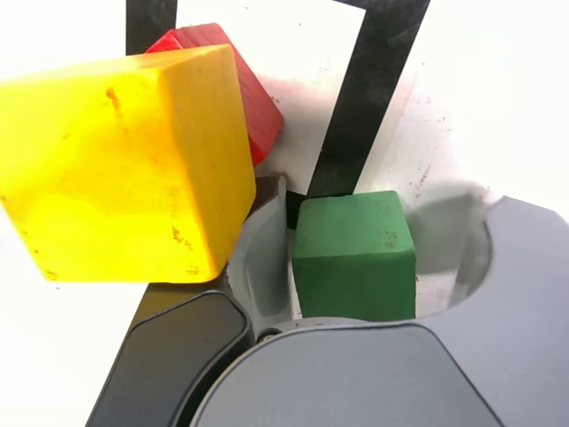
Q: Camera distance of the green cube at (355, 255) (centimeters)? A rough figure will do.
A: 11cm
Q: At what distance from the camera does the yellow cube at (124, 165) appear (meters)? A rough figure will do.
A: 0.06m
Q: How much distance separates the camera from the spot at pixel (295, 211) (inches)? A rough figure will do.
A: 6in
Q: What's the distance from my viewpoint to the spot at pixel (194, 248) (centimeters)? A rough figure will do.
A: 7cm
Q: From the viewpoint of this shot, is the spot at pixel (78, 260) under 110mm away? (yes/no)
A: yes
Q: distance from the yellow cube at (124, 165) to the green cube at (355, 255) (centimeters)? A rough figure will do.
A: 8cm
